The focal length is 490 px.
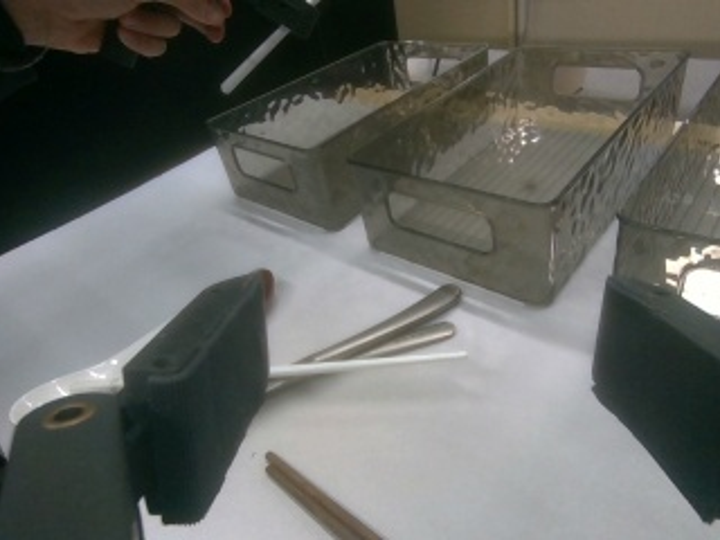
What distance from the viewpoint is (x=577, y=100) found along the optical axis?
1.507 ft

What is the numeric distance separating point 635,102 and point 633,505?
0.363 metres

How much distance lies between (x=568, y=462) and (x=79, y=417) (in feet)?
0.710

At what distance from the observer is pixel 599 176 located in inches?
11.48

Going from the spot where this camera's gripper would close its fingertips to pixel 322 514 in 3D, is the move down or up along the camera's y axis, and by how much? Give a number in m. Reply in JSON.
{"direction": "down", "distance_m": 0.105}

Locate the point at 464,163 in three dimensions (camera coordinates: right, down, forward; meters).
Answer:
(0.098, -0.100, 0.452)

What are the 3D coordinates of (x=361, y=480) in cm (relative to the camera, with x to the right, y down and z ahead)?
(0.1, 10.2, 23.7)

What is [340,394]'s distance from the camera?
0.920ft

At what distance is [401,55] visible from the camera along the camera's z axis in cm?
57.7

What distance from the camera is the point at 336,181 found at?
0.394m

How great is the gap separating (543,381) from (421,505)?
3.64 inches

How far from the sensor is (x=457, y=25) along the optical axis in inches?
37.37

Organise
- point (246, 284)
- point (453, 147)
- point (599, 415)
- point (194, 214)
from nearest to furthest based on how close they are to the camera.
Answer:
point (246, 284)
point (599, 415)
point (453, 147)
point (194, 214)

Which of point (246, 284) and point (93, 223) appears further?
point (93, 223)

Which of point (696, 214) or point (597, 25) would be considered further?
point (597, 25)

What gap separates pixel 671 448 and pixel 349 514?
17.9 centimetres

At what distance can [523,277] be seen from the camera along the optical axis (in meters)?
0.292

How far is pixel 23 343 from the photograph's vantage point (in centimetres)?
38.2

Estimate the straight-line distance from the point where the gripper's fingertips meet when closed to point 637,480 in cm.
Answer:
16.8

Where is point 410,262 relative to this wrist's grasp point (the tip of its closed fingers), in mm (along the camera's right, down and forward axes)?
(23, -12, 248)

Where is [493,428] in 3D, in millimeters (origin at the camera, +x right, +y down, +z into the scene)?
(68, 80, 243)

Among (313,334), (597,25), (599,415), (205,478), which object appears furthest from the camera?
(597,25)

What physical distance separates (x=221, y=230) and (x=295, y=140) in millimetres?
148

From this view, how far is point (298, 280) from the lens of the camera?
374 mm

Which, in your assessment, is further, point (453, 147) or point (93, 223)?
point (93, 223)

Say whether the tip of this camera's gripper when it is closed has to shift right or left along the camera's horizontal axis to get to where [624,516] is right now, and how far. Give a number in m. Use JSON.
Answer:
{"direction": "right", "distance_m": 0.096}

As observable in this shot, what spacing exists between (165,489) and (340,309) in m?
0.268
